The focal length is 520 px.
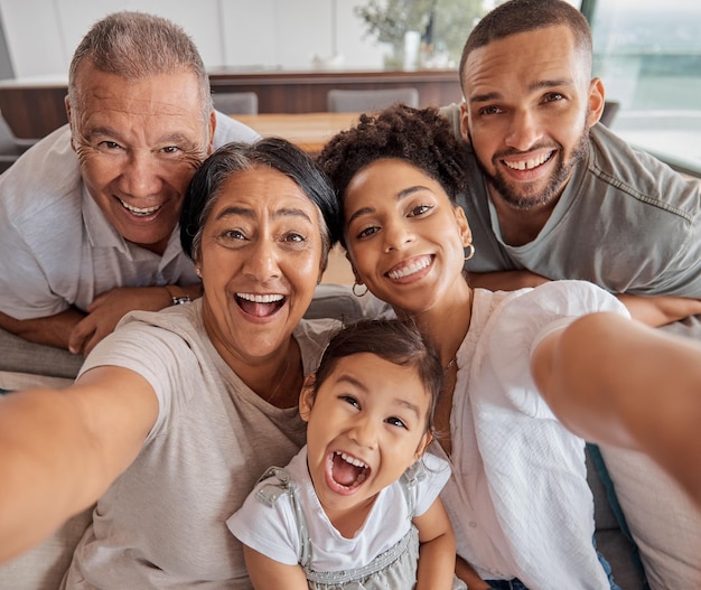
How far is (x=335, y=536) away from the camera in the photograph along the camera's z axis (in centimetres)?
99

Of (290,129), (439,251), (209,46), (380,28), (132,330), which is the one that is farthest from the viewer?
(209,46)

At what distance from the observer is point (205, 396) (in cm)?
102

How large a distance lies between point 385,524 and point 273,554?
0.76 ft

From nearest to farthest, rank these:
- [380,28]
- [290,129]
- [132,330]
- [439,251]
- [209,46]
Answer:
[132,330] < [439,251] < [290,129] < [380,28] < [209,46]

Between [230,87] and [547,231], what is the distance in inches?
166

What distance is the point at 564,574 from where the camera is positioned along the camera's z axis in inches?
43.8

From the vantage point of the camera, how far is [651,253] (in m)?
1.52

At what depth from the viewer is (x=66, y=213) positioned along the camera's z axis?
134 centimetres

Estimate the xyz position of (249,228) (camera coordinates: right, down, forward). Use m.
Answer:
(-0.21, -0.13, 1.05)

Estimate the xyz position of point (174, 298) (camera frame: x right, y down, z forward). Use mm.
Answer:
(-480, 9, 1409)

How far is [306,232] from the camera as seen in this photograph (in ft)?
3.57

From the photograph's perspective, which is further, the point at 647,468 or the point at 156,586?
the point at 647,468

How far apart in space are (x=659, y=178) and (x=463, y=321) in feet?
2.66

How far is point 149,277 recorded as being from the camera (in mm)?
1496

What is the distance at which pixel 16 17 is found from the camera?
6988 millimetres

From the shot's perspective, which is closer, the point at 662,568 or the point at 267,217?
the point at 267,217

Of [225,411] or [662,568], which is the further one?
[662,568]

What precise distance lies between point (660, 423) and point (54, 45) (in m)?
9.00

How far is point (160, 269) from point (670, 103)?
169 inches

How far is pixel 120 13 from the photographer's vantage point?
1239 millimetres

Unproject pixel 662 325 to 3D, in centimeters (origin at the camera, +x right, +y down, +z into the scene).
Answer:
(101, 10, 168)

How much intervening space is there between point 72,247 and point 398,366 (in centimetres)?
94
